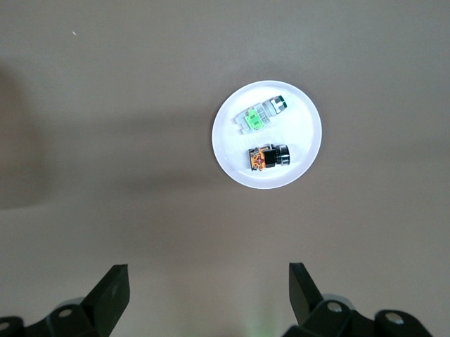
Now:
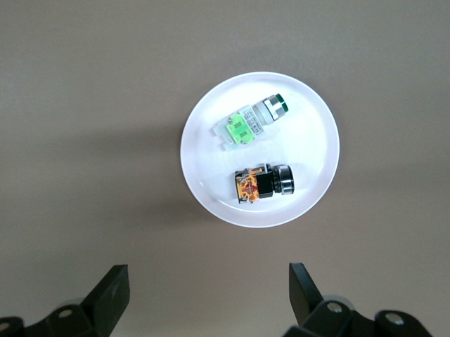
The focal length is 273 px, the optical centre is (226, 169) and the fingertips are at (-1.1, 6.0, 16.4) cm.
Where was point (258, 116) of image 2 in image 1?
[266, 111]
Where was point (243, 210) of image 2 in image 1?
[253, 177]
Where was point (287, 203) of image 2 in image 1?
[285, 172]
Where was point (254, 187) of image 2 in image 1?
[262, 160]
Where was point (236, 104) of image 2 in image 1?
[251, 102]
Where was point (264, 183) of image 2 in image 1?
[269, 157]
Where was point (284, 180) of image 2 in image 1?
[283, 155]
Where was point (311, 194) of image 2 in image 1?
[301, 166]
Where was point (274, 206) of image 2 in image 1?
[276, 173]
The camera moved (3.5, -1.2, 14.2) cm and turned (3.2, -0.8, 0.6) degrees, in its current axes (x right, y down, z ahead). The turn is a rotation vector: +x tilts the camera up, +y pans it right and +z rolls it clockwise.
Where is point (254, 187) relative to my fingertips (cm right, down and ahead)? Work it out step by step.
In image 1: (262, 160)
Lens distortion: small
Without the rotation = (262, 160) rotated by (-3.2, 0.8, -0.6) degrees = (266, 175)
Disparity in x = 266 - 254 = 12 px
Pixels from centre = 266 - 226 = 40 px
Depth = (focal length * move right - pixels from centre * move ahead) / disparity = (273 * 3.5 - 40 * 14.2) / 12 = (955.5 - 568) / 12 = 387.5 / 12 = 32.3 cm
Right of the camera = (x - centre x) * depth / focal length = (254 - 226) * 32.3 / 273 = 3.3 cm
Down from the camera = (y - centre y) * depth / focal length = (187 - 169) * 32.3 / 273 = 2.1 cm
From the fingertips = (right, down, depth) - fingertips = (3.3, 2.1, 32.3) - (-1.1, 6.0, 16.4) = (4.4, -3.9, 15.9) cm
Would closing now pinch that exact spot? no
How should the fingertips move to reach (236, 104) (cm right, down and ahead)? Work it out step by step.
In image 1: (251, 102)
Lens distortion: small
Without the rotation = (251, 102) rotated by (-3.2, 0.8, -0.6) degrees = (254, 118)
Disparity in x = 254 - 236 = 18 px
Pixels from centre = 254 - 226 = 28 px
Depth = (focal length * move right - pixels from centre * move ahead) / disparity = (273 * 3.5 - 28 * 14.2) / 18 = (955.5 - 397.6) / 18 = 557.9 / 18 = 31.0 cm
Right of the camera = (x - centre x) * depth / focal length = (236 - 226) * 31.0 / 273 = 1.1 cm
Down from the camera = (y - centre y) * depth / focal length = (104 - 169) * 31.0 / 273 = -7.4 cm
From the fingertips = (right, down, depth) - fingertips = (1.1, -7.4, 31.0) - (-1.1, 6.0, 16.4) = (2.2, -13.4, 14.6) cm
Would closing now pinch that exact spot? no
